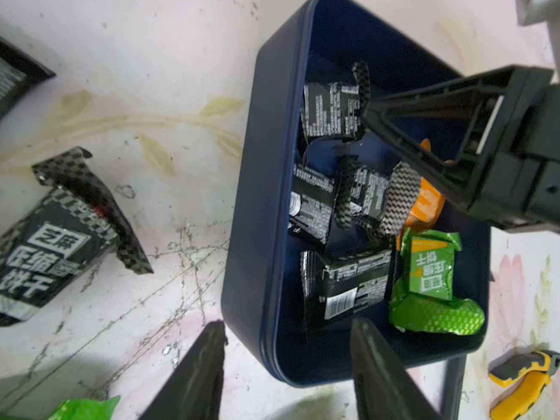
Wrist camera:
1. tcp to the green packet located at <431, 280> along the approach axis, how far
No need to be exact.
4 inches
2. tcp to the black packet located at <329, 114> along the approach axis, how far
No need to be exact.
5 inches
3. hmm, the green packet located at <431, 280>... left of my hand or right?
right
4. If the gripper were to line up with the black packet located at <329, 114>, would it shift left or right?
right
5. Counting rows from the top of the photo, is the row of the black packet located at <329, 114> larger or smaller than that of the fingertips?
smaller
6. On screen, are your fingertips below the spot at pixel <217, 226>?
yes
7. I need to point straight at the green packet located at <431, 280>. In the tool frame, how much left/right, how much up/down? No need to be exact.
4 inches right and 3 inches down
